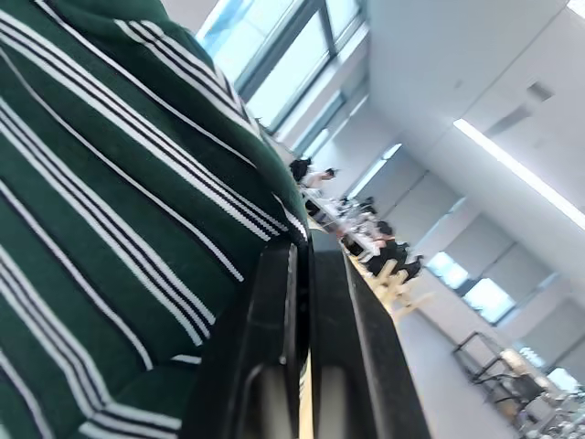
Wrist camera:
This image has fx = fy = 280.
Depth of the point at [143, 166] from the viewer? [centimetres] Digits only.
10.1
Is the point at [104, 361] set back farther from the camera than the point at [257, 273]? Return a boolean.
True
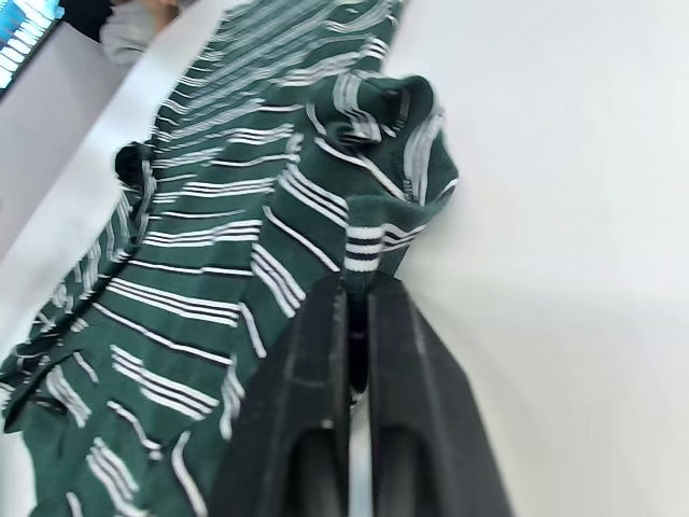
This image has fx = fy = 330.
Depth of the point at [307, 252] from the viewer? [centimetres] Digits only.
13.2
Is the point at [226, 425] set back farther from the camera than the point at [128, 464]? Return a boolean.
False
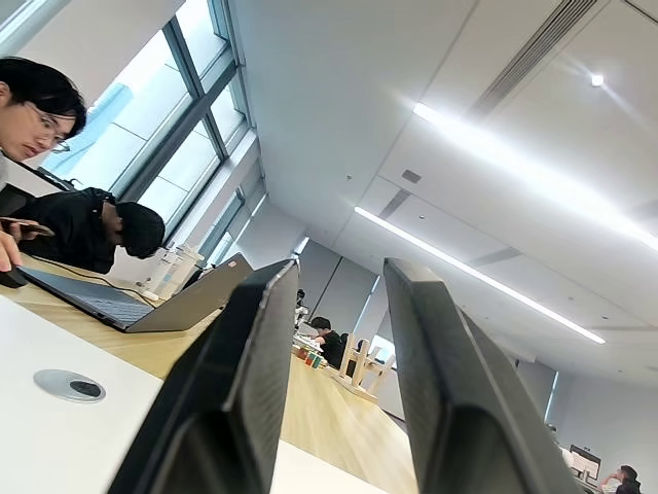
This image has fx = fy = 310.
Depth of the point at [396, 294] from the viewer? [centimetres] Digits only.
7.9
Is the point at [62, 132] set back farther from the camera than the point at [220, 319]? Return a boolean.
True
